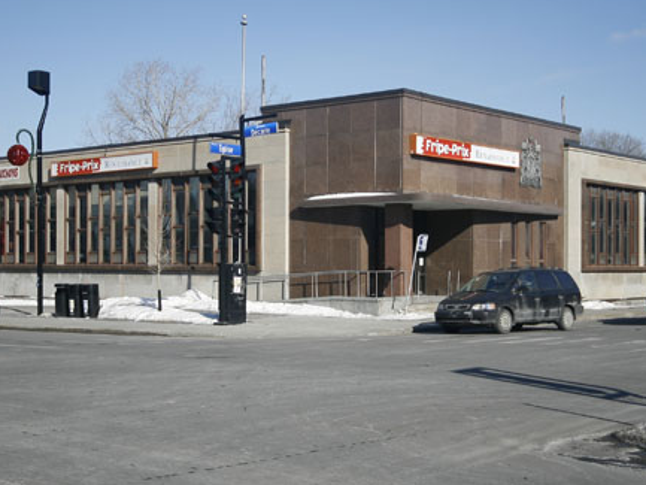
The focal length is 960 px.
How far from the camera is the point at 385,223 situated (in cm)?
3545

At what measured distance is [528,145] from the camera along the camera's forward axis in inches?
1596

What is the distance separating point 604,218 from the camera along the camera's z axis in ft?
150

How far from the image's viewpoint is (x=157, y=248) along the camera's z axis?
135 feet

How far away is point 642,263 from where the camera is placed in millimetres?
48757

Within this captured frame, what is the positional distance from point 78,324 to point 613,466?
22.3 meters

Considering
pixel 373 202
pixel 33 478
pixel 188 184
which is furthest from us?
pixel 188 184

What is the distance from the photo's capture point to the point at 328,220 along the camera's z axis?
36463mm

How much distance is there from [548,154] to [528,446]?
112ft

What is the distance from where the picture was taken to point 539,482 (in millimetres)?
7854

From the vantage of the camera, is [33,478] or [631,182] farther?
[631,182]

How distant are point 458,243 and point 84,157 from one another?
59.7 feet

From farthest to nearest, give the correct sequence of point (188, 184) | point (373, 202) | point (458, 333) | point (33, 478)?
point (188, 184) > point (373, 202) > point (458, 333) > point (33, 478)

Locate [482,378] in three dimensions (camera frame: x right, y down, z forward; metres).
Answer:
(2.43, 2.07, 14.65)

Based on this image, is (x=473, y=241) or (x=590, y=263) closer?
(x=473, y=241)

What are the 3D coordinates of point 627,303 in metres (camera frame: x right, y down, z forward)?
(13.23, 2.66, 41.85)

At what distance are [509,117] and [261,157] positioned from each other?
34.0 feet

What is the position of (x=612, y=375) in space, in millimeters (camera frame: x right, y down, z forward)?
(4594, 2106, 15287)

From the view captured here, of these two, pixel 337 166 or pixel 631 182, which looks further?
pixel 631 182

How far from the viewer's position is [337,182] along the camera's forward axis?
3610 cm

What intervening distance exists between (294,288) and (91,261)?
40.5 feet

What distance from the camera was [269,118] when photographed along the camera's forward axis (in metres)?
34.9

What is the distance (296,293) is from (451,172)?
756cm
